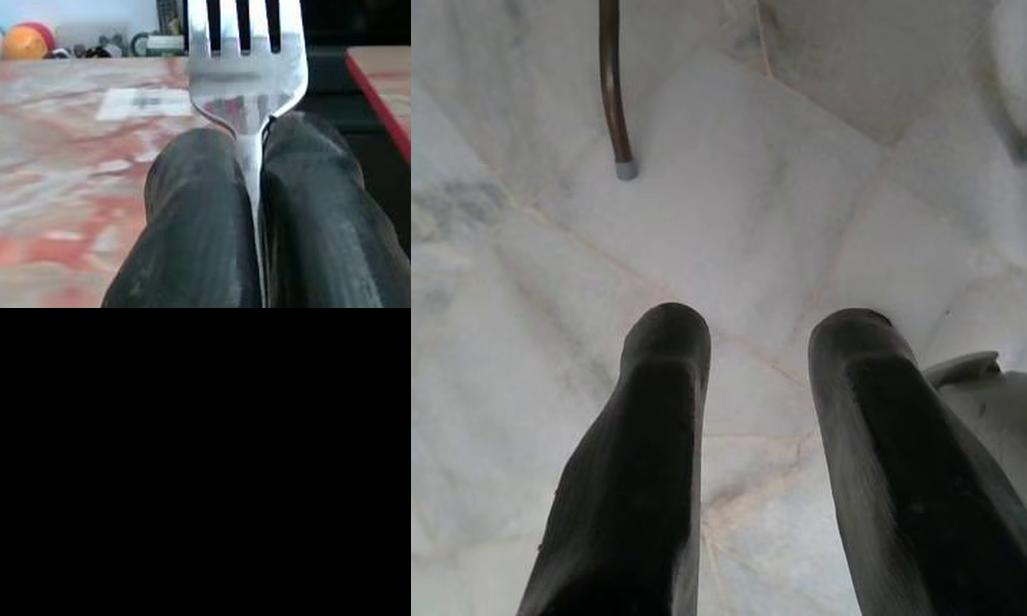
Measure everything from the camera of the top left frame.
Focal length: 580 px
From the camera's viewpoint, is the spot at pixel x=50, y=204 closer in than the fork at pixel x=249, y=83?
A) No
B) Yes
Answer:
A
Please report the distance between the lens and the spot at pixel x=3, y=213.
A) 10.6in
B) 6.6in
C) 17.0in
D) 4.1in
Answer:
C
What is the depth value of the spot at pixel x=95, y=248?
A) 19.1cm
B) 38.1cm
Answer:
B
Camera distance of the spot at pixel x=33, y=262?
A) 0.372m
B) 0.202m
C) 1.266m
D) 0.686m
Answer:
A
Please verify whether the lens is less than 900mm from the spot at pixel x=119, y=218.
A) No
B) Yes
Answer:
B
